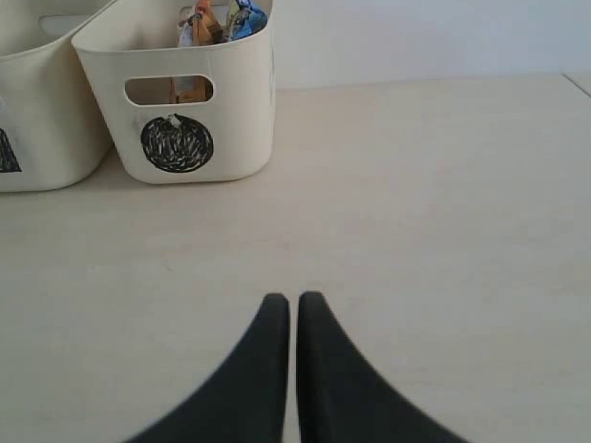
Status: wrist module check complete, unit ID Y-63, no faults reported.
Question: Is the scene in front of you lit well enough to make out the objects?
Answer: Yes, the lighting is soft and even, and the objects are clear to see.

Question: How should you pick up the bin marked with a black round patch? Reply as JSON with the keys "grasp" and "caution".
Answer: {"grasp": "hold it by the oval handle opening or pinch the upper rim", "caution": "keep it level so the packets inside don't spill, and avoid knocking the bin beside it"}

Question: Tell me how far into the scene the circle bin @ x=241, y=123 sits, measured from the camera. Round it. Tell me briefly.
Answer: The depth of the circle bin @ x=241, y=123 is 44 cm.

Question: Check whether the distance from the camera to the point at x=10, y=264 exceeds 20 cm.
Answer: yes

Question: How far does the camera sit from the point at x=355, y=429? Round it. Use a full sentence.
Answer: The distance from the camera to the point at x=355, y=429 is 6 cm.

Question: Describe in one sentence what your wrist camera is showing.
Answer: A pale, mostly empty tabletop with two cream-coloured bins at the upper left, one holding some colourful packets, and dark gripper fingers at the bottom edge.

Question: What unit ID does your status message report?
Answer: Y-63

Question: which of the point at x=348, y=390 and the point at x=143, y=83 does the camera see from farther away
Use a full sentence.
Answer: Checking the point at x=348, y=390 against the point at x=143, y=83, the farther from the camera turns out to be the point at x=143, y=83.

